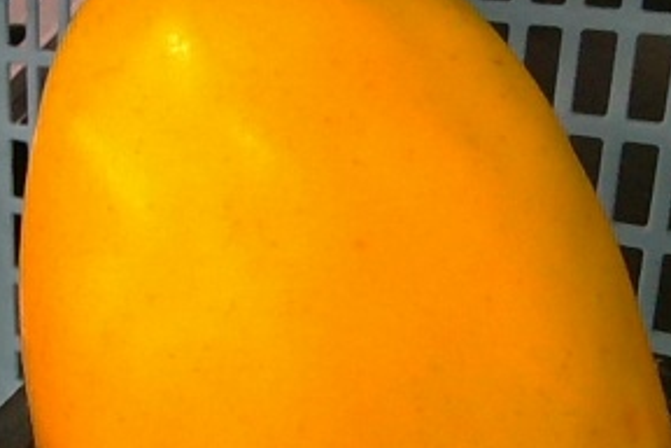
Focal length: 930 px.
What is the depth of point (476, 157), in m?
0.069
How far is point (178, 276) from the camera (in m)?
0.067
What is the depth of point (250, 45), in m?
0.069
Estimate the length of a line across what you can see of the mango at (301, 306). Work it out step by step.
Actual size ≈ 5.1 cm
Opposite edges: (22, 306), (637, 306)
Size in the image = 637 - 22 = 615 px
